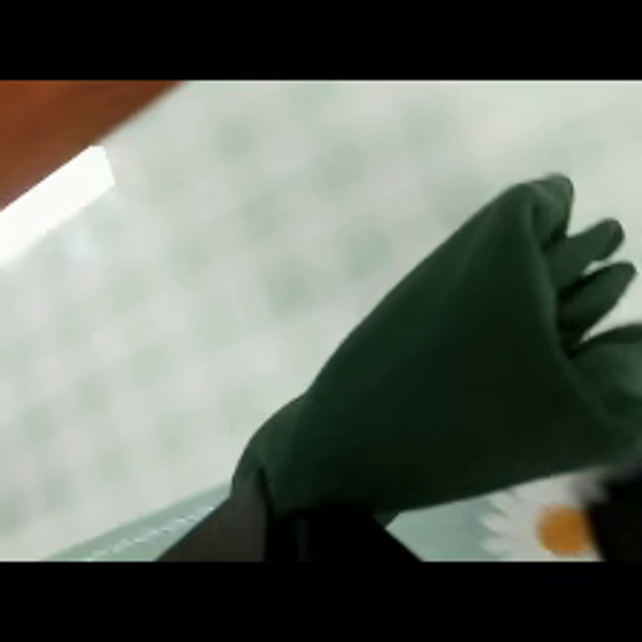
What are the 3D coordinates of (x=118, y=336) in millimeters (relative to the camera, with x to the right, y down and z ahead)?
(-163, -20, 670)

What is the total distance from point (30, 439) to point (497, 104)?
568 millimetres

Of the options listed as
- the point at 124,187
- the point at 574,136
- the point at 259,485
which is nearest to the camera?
the point at 259,485

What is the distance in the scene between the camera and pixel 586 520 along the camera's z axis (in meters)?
0.49

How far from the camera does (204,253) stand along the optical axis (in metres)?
0.63

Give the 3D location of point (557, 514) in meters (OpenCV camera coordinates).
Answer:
(0.210, 0.119, 0.496)

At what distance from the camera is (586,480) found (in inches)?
19.17

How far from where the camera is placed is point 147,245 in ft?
2.15

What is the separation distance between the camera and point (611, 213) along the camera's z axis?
0.48 m

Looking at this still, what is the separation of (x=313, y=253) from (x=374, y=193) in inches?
2.86

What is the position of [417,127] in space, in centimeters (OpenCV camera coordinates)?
(11.3, -18.8, 53.9)

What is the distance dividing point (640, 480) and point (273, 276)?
333 millimetres

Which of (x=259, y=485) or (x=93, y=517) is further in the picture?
(x=93, y=517)

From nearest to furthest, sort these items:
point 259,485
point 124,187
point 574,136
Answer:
1. point 259,485
2. point 574,136
3. point 124,187

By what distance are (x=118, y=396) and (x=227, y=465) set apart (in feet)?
0.46

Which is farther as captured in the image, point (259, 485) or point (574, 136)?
point (574, 136)

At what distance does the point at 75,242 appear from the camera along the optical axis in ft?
2.27

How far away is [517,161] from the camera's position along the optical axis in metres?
0.51

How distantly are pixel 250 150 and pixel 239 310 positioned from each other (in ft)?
0.49

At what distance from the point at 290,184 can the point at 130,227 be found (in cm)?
17.9

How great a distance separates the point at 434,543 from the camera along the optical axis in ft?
1.76

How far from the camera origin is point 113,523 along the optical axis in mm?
674

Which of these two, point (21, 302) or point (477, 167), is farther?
point (21, 302)
